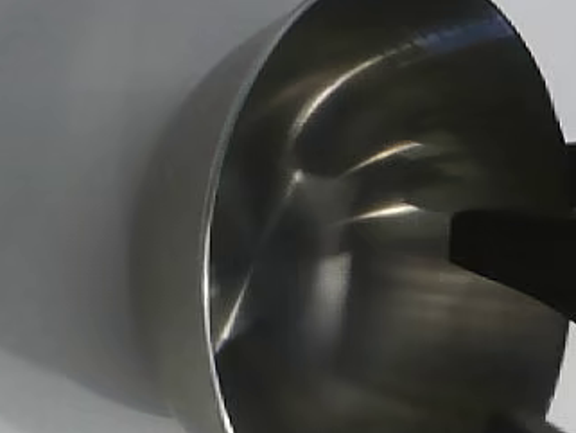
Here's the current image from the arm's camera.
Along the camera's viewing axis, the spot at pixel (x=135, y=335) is 38.5 centimetres out.
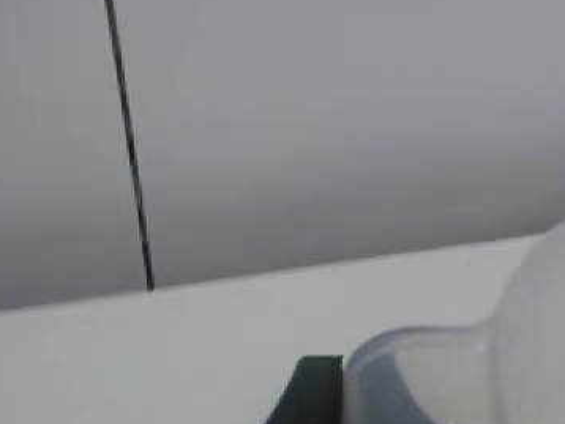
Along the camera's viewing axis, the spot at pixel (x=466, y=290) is 41.0 centimetres out.
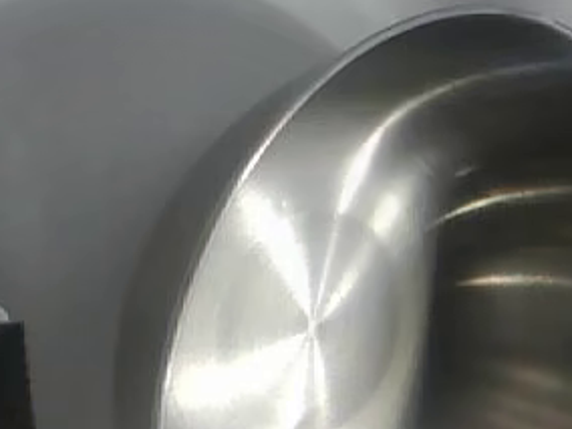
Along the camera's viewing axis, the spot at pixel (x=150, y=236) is 35.3 centimetres out.
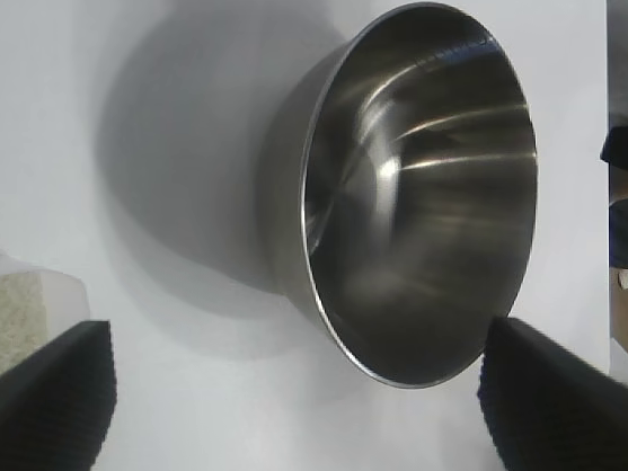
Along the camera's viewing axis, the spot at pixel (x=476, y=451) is 55.6 centimetres out.
